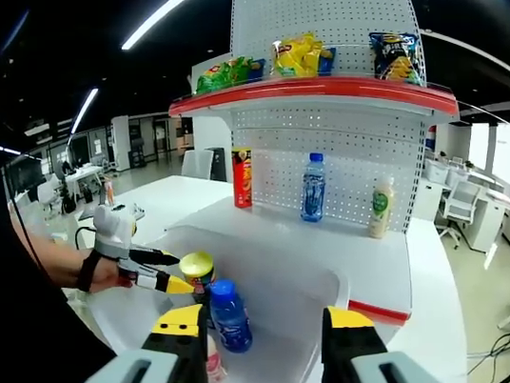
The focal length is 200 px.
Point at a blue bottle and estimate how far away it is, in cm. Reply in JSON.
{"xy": [229, 315], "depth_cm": 31.2}
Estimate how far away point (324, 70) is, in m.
0.454
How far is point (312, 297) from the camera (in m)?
0.336
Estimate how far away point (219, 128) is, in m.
3.084
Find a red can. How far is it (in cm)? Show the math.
Pixel: (242, 154)
Endpoints: (241, 147), (243, 206)
Span in the image = √((243 - 241)² + (206 - 147)²) = 59 px
Actual span ≈ 20.8 cm
Depth = focal length × actual span / span in the image = 200 × 20.8 / 59 = 70.5 cm
